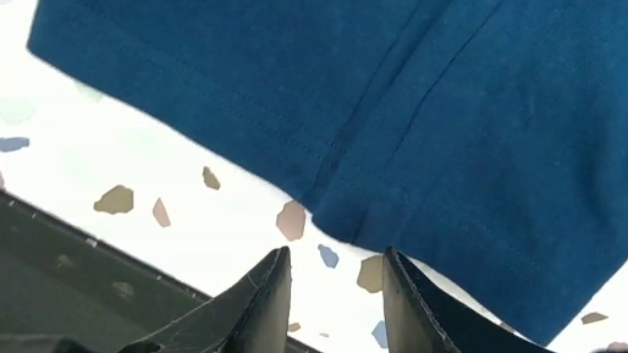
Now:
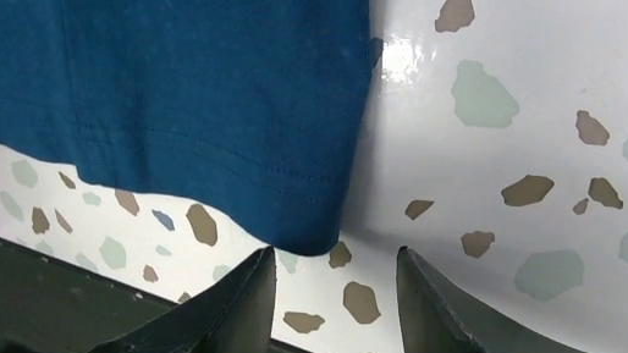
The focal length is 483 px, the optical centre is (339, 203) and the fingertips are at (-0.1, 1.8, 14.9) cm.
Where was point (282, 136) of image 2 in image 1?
[569, 252]
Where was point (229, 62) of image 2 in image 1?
[554, 180]
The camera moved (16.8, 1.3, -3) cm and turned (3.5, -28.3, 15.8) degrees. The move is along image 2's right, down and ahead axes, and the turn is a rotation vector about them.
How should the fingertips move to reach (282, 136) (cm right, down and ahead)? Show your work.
In image 1: (569, 252)
Lens distortion: small
Without the rotation = (569, 252) rotated by (-3.5, 28.3, -15.8) degrees = (1012, 171)
Disparity in x = 1012 − 282 = 730 px
Pixels from centre = 1012 − 339 = 673 px
Depth = (focal length × move right − pixels from centre × move ahead) ÷ disparity = (483 × 16.8 − 673 × (-3)) ÷ 730 = (8114.4 − (-2019)) ÷ 730 = 10133.4 ÷ 730 = 13.9 cm
Right of the camera = (x − centre x) × depth ÷ focal length = (282 − 339) × 13.9 ÷ 483 = -1.6 cm
Down from the camera = (y − centre y) × depth ÷ focal length = (136 − 203) × 13.9 ÷ 483 = -1.9 cm
From the fingertips = (right, down, depth) − fingertips = (-1.6, -1.9, 13.9) − (-0.1, 1.8, 14.9) = (-1.5, -3.7, -1.0) cm
If I closed now, would that point be between the fingertips? no
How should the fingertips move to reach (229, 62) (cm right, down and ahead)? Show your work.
In image 1: (554, 180)
Lens distortion: small
Without the rotation = (554, 180) rotated by (-3.5, 28.3, -15.8) degrees = (935, 77)
Disparity in x = 935 − 229 = 706 px
Pixels from centre = 935 − 339 = 596 px
Depth = (focal length × move right − pixels from centre × move ahead) ÷ disparity = (483 × 16.8 − 596 × (-3)) ÷ 706 = (8114.4 − (-1788)) ÷ 706 = 9902.4 ÷ 706 = 14.0 cm
Right of the camera = (x − centre x) × depth ÷ focal length = (229 − 339) × 14.0 ÷ 483 = -3.2 cm
Down from the camera = (y − centre y) × depth ÷ focal length = (62 − 203) × 14.0 ÷ 483 = -4.1 cm
From the fingertips = (right, down, depth) − fingertips = (-3.2, -4.1, 14.0) − (-0.1, 1.8, 14.9) = (-3.1, -5.9, -0.9) cm
If I closed now, would that point be between the fingertips? no
